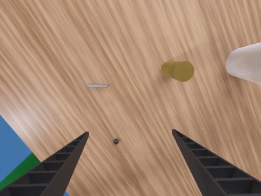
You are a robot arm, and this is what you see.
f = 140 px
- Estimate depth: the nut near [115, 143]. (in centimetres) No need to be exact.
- It's about 27 centimetres away.
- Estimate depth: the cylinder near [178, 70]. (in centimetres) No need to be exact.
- It's about 17 centimetres away.
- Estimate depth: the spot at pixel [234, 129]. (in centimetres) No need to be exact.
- It's about 27 centimetres away.
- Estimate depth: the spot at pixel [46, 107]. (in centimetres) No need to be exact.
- It's about 25 centimetres away.
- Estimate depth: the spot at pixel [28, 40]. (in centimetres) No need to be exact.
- It's about 22 centimetres away.
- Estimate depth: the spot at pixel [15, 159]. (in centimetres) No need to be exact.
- It's about 116 centimetres away.
